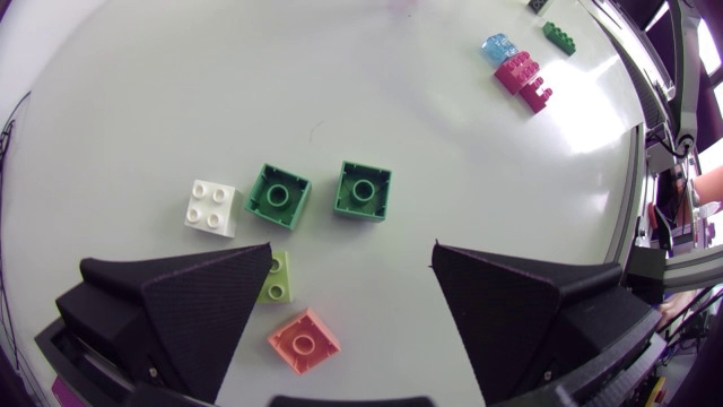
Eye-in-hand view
For this image, determine the depth of the spot at pixel (446, 102). (in metres) Tell me briefly.
The spot at pixel (446, 102) lies at roughly 0.21 metres from the camera.
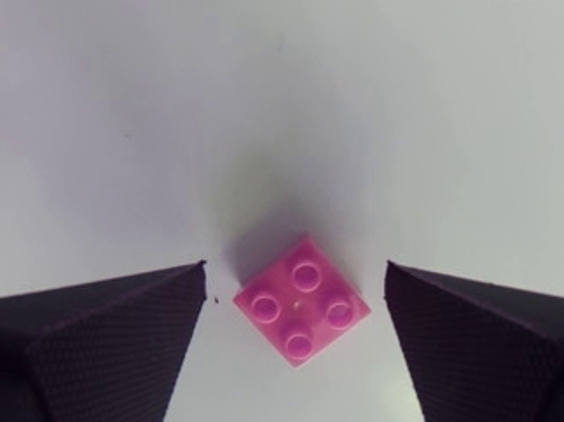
For this image, determine the depth of the spot at pixel (248, 34). (in metres) Tell me briefly.
The spot at pixel (248, 34) lies at roughly 0.13 metres from the camera.
